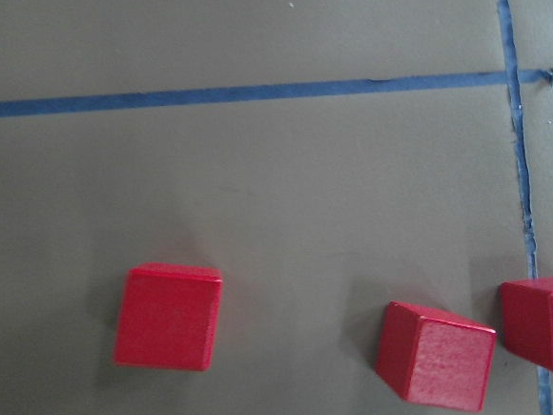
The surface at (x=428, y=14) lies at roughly 12.6 inches from the camera.
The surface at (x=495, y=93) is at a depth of 12.7 inches.
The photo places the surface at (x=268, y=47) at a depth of 11.9 inches.
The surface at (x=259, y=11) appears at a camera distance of 11.9 inches.
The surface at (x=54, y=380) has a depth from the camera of 10.8 inches.
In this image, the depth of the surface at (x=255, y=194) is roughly 11.7 inches.
